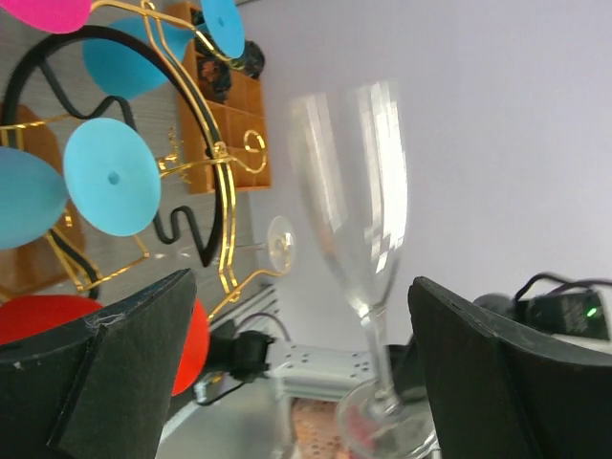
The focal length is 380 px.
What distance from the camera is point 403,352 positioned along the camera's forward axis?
0.281 meters

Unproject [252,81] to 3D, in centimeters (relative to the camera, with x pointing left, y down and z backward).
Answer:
(12.5, -35.0, -87.4)

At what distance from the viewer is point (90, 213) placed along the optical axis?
21.7 cm

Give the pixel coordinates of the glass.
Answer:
(354, 210)

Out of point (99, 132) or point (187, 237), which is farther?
point (187, 237)

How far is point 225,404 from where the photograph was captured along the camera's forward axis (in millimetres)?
785

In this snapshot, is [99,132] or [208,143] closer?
[99,132]

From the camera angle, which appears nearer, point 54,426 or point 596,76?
point 54,426

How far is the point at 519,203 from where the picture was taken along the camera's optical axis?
0.771m

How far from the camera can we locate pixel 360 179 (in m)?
0.182

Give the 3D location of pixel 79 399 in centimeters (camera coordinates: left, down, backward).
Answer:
(4.3, 3.2, -7.1)

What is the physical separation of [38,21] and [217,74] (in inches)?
20.99

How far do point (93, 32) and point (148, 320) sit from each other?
33.0 centimetres

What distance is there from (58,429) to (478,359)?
8.8 cm

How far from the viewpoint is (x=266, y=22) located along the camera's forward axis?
89.4 centimetres

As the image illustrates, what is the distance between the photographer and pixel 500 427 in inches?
3.03

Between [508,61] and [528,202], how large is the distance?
284 millimetres

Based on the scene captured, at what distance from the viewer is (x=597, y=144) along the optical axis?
708mm
